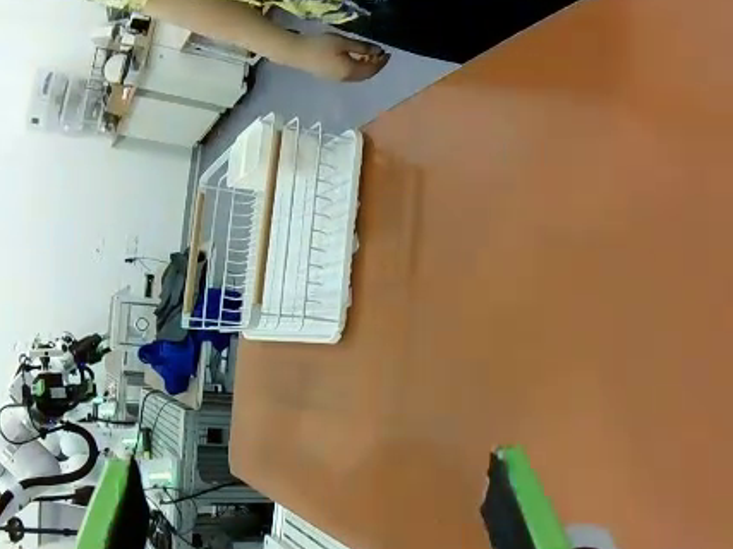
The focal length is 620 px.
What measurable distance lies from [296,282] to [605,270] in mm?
499

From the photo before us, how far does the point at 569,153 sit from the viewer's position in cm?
54.4

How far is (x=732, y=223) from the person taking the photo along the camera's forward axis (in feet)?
1.28

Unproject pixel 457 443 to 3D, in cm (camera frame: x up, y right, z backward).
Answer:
(-17.3, 9.5, -62.0)

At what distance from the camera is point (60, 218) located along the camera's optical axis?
520.3cm

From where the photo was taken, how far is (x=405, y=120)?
0.81 m

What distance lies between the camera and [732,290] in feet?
1.26

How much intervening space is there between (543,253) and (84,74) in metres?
5.87

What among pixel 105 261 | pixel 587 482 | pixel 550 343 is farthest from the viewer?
pixel 105 261

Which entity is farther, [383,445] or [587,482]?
[383,445]

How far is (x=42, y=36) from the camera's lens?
5.17m

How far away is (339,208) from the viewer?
912mm

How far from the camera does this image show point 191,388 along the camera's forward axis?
2.10 m

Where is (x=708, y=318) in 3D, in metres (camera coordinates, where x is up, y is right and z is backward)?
(-0.028, 0.245, -0.400)

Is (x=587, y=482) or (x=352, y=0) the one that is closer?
(x=587, y=482)

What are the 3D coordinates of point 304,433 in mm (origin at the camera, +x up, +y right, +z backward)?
(-244, -94, -935)

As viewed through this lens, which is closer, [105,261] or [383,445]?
[383,445]

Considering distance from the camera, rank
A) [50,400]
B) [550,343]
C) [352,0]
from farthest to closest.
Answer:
1. [50,400]
2. [352,0]
3. [550,343]

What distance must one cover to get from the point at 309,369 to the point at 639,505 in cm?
61.1

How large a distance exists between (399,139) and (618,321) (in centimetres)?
43.5

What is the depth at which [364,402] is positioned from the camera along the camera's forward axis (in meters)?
0.79

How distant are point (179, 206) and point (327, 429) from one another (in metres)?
5.31

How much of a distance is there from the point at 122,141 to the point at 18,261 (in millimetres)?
1506
